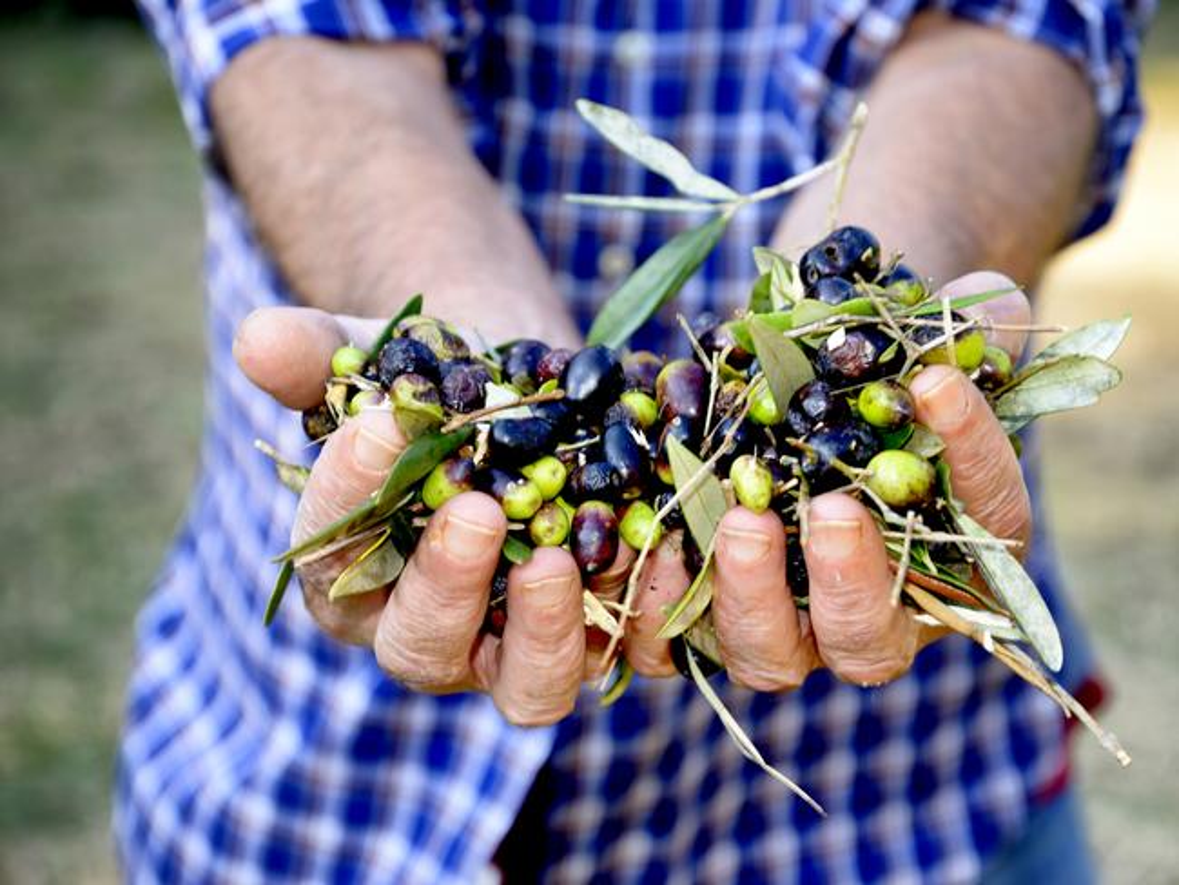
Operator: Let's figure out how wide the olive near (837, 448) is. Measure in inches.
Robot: It's about 0.5 inches across.
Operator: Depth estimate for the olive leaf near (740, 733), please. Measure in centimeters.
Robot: Around 48.6 centimeters.
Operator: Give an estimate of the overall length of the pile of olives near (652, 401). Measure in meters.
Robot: It's 0.166 meters long.
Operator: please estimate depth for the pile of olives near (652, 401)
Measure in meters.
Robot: I'd say 0.512 meters.
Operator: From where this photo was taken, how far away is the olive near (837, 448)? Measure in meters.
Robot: 0.479 meters.
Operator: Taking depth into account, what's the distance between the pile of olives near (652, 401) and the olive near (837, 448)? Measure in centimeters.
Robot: About 5.4 centimeters.
